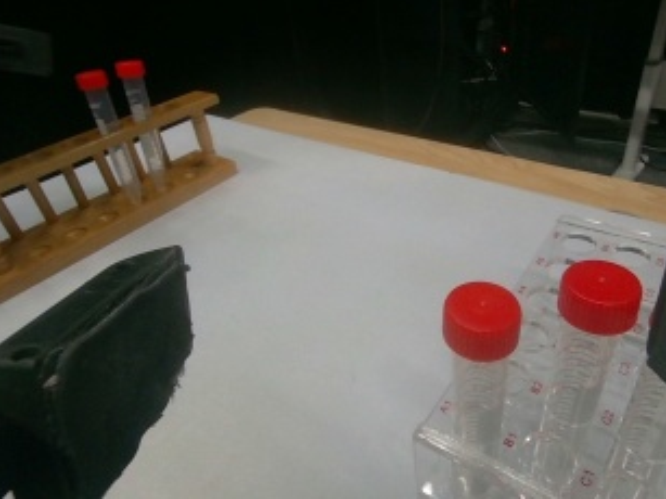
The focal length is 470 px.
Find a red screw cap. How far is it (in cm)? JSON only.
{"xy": [92, 79], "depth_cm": 37.2}
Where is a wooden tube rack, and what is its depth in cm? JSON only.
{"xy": [11, 263], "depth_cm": 37.0}
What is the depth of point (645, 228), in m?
0.36
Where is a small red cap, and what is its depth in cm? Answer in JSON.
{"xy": [484, 313], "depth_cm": 12.4}
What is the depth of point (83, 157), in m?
0.37
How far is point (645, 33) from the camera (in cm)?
178.5
